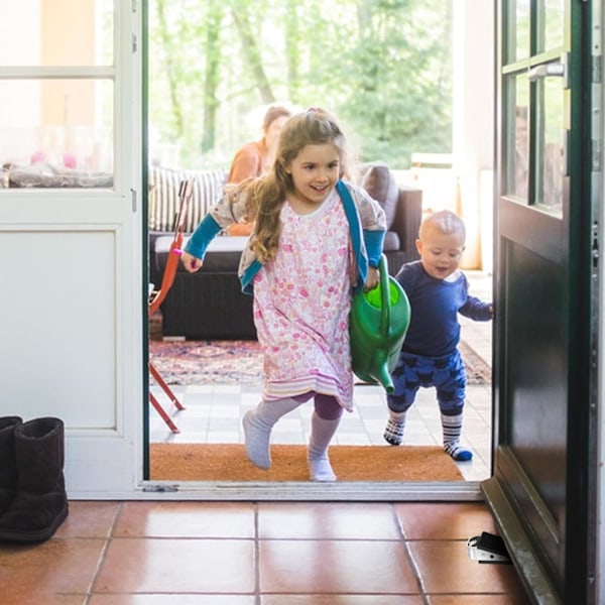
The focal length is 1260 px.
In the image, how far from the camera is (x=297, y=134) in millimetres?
3846

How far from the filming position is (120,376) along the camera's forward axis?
3.71 m

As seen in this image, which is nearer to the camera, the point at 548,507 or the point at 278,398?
the point at 548,507

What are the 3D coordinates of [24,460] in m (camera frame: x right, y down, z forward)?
(-0.74, 0.42, 3.38)

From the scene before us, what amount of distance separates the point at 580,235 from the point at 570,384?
0.31 metres

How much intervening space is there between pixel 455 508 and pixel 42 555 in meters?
1.20

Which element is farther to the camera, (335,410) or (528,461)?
(335,410)

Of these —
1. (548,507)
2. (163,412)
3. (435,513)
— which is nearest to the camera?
(548,507)

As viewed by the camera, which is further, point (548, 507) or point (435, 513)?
point (435, 513)

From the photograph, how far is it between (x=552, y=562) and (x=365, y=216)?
1.44m

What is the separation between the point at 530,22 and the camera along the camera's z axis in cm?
321

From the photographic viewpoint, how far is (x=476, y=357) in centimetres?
641

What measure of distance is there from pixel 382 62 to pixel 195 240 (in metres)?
7.44

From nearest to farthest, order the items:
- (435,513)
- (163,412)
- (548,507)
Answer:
1. (548,507)
2. (435,513)
3. (163,412)

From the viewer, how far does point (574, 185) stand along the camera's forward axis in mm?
2559

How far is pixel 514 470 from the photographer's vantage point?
11.1ft

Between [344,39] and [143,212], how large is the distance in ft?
25.4

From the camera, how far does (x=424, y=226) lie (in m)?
4.44

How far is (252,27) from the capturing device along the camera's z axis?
1112cm

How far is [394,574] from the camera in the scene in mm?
3156

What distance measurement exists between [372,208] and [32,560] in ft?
4.93

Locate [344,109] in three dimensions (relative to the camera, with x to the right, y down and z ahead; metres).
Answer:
(0.37, -1.71, 11.19)

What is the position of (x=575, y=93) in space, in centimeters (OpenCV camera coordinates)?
(55, -42, 254)
